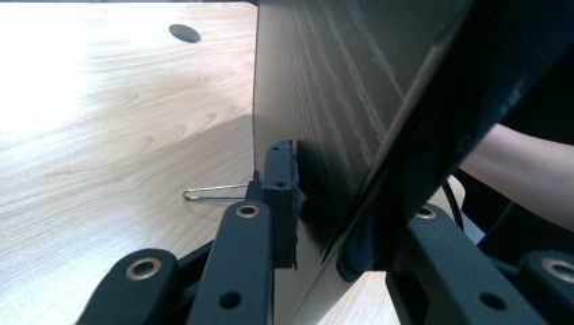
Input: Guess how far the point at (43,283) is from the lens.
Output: about 20.0 centimetres
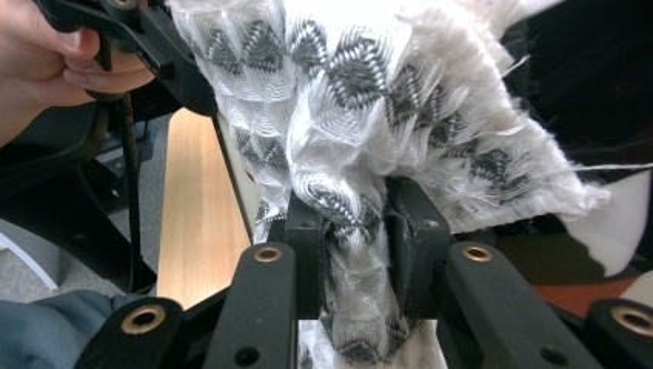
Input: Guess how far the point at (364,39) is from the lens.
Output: about 6.5 centimetres
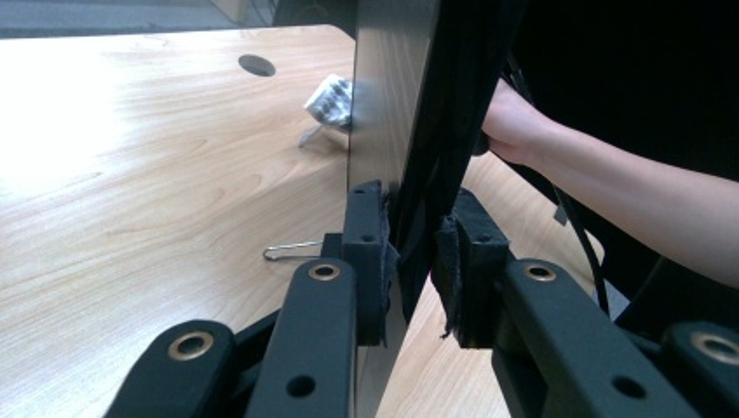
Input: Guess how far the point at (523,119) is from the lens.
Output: about 40.2 centimetres
